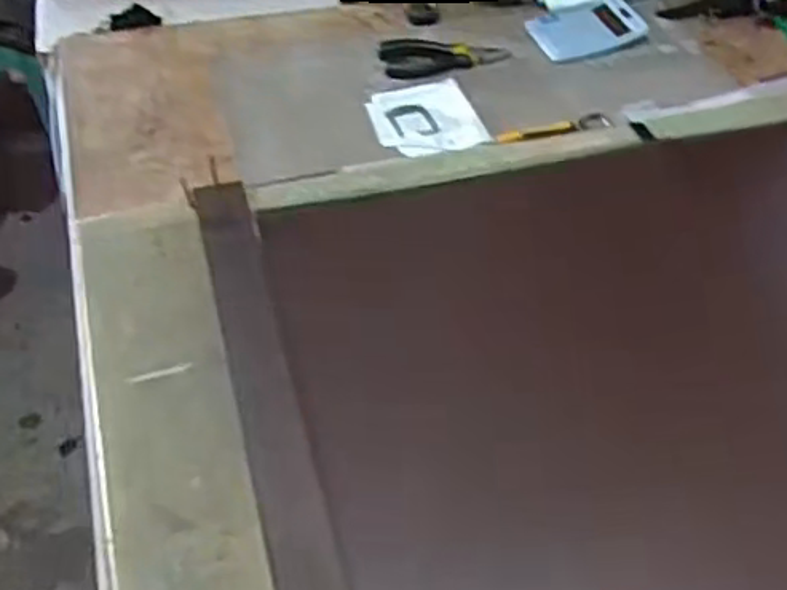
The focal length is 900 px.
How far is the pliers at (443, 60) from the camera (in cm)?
108.3
